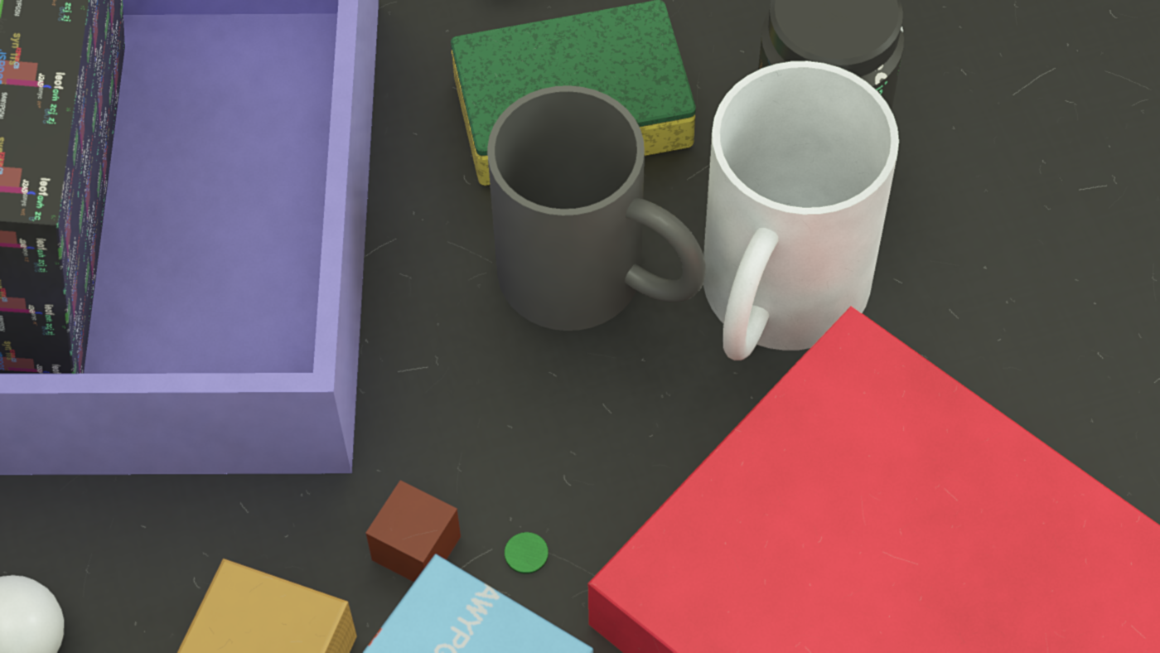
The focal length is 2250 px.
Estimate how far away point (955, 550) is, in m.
0.918
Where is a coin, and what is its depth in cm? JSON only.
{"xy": [526, 553], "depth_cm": 96.6}
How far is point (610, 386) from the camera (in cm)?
100.9
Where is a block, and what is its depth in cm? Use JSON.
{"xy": [412, 531], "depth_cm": 94.3}
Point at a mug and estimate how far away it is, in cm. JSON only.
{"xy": [582, 244], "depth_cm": 96.2}
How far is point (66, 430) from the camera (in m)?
0.953
